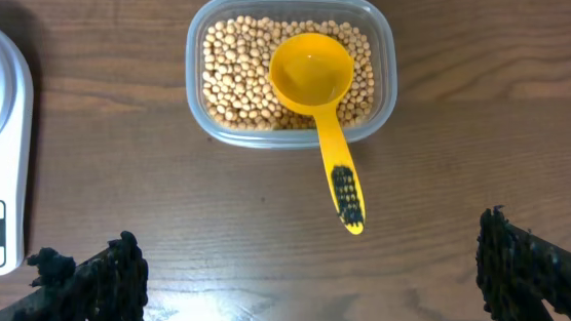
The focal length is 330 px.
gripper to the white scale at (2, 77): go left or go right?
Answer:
left
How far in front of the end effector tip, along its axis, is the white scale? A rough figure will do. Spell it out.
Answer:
nineteen centimetres
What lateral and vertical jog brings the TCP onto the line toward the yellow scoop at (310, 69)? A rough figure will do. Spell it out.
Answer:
right one centimetre / up one centimetre
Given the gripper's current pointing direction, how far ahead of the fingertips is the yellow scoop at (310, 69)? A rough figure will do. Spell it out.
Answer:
twenty centimetres
